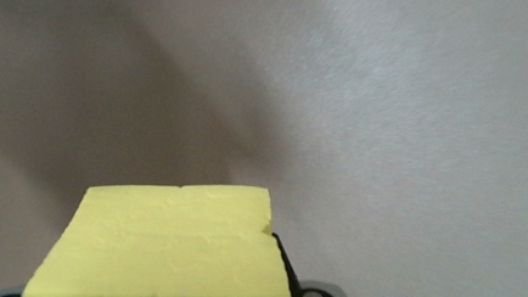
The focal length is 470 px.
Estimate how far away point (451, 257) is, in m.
0.19
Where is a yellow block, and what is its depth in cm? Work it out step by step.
Pixel: (162, 279)
Edges: (32, 278), (286, 278)
Apparent size = 286 − 32 = 254 px
Real size ≈ 6.3 cm
Depth = focal length × real size / apparent size = 470 × 6.3 / 254 = 11.7 cm
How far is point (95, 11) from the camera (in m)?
0.18
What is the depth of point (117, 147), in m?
0.19
